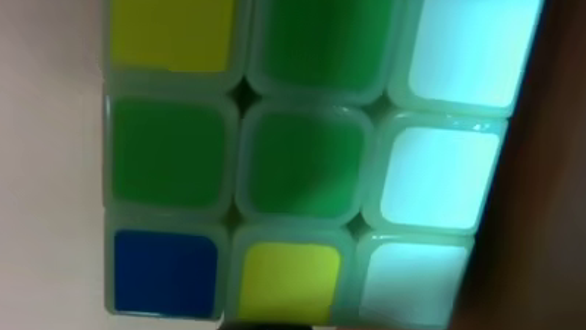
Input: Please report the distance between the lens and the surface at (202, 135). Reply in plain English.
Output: The z-distance from the camera to the surface at (202, 135) is 6.7 cm.
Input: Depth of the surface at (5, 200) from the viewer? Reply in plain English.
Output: In this image, the depth of the surface at (5, 200) is roughly 12.6 cm.
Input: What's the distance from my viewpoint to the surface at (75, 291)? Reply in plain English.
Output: Looking through the camera, the surface at (75, 291) is about 13.9 cm away.
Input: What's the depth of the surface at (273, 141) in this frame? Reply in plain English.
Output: Relative to the camera, the surface at (273, 141) sits at a depth of 6.8 cm.
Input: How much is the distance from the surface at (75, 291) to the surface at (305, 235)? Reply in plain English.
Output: From the surface at (75, 291) to the surface at (305, 235) it is 9.8 cm.
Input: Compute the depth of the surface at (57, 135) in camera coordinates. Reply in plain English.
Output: The surface at (57, 135) appears at a camera distance of 12.0 cm.
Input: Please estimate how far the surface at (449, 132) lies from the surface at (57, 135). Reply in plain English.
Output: A string stretched from the surface at (449, 132) to the surface at (57, 135) would measure 9.8 cm.
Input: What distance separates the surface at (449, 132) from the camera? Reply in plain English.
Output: From where the picture was taken, the surface at (449, 132) is about 7.0 cm away.
